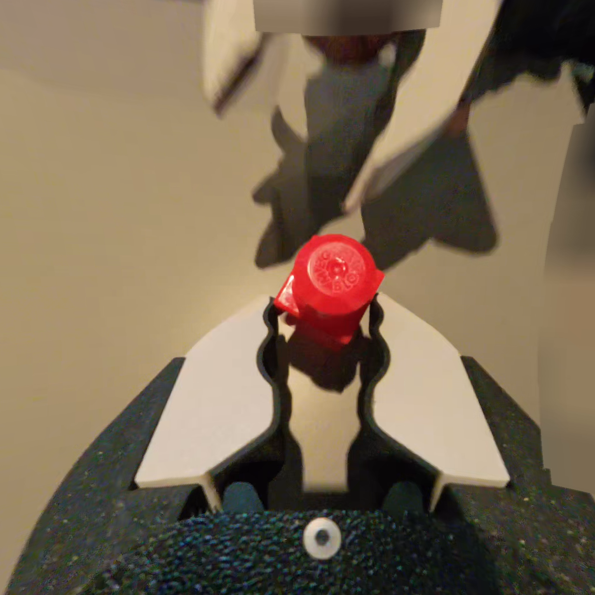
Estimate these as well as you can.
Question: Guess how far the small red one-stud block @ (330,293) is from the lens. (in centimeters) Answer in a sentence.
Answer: The small red one-stud block @ (330,293) sits 9.5 cm from the camera.

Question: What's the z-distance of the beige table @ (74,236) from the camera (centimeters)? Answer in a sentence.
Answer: From the viewpoint of this photo, the beige table @ (74,236) is 19.7 cm away.

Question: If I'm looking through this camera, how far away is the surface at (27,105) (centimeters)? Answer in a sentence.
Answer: Along the camera's viewing axis, the surface at (27,105) is 23.4 cm out.

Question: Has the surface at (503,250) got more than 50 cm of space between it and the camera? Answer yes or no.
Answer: no

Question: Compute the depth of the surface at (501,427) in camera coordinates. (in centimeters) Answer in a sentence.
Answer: From the viewpoint of this photo, the surface at (501,427) is 6.6 cm away.

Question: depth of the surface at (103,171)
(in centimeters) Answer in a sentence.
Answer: The surface at (103,171) appears at a camera distance of 21.5 cm.

